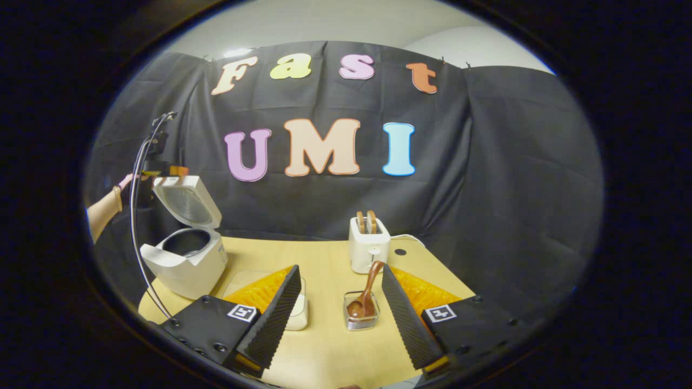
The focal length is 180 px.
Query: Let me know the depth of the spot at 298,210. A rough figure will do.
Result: approx. 34 in
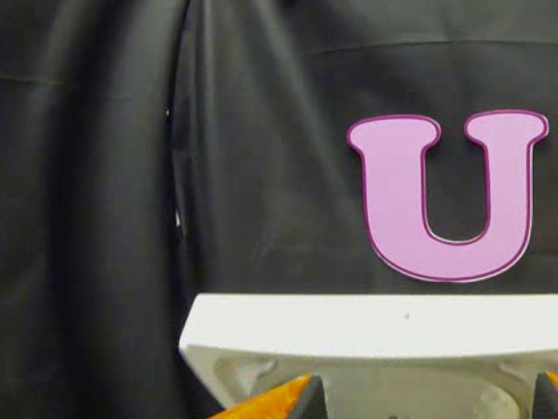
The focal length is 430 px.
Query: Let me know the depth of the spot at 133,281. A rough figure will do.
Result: approx. 23 in
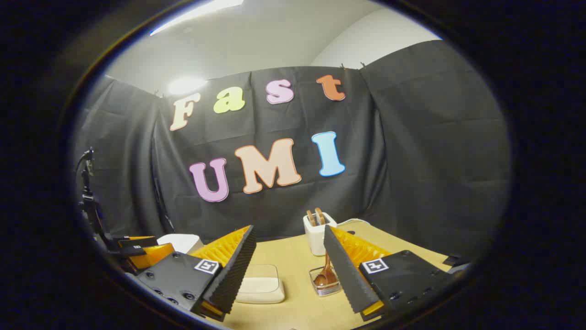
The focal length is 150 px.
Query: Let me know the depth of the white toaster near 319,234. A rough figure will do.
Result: approx. 20 in
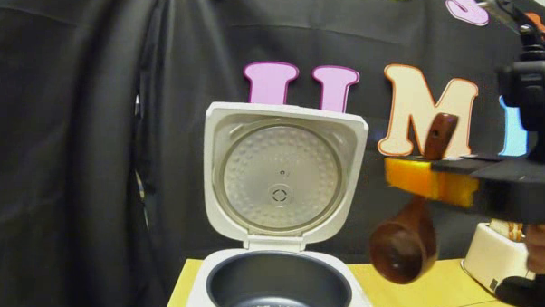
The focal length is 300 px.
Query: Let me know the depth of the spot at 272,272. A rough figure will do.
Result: approx. 17 in
